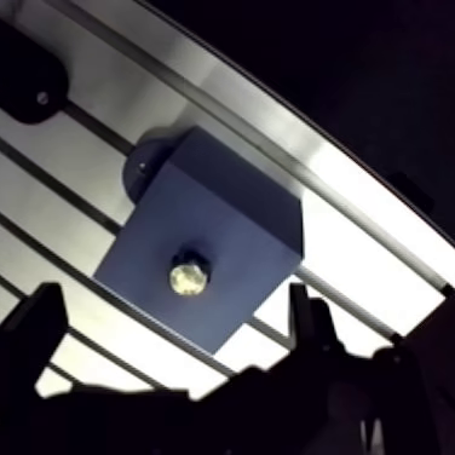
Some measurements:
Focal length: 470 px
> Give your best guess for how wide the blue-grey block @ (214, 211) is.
Roughly 73 millimetres
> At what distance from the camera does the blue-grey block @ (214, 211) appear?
Roughly 199 millimetres
